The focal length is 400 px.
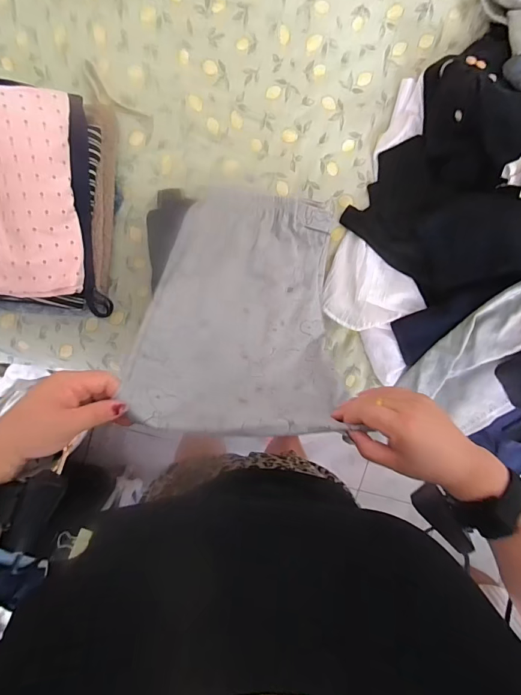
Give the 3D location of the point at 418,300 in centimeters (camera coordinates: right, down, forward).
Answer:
(27.0, -8.0, 67.7)

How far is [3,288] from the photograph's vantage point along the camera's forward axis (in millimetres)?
576

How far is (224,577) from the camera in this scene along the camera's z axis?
18.99 inches

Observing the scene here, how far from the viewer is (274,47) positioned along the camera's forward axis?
67.0 cm

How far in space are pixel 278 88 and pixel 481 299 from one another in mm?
486

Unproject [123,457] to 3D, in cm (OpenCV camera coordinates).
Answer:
(-44.9, 35.8, 129.8)

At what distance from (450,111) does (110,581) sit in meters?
0.810

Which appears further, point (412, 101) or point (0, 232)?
point (412, 101)

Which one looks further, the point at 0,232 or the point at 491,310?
the point at 491,310

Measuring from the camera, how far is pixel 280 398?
470 millimetres

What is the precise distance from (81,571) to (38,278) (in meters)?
0.391

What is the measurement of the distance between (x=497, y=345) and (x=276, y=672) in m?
0.537

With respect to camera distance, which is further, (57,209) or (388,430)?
(57,209)

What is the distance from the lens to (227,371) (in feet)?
1.709

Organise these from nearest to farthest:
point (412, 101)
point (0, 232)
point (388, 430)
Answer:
point (388, 430), point (0, 232), point (412, 101)

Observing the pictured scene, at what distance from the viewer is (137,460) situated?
1291 millimetres

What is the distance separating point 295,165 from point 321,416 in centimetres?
47.5

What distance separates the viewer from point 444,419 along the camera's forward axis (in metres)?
0.393

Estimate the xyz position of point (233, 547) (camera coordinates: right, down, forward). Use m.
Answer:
(-0.033, 0.249, 0.495)

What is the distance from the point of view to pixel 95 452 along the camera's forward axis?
1.307 metres

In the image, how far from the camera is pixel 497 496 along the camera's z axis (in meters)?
0.359

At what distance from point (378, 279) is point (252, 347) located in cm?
28.2

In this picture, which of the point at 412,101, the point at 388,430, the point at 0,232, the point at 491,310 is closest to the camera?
the point at 388,430
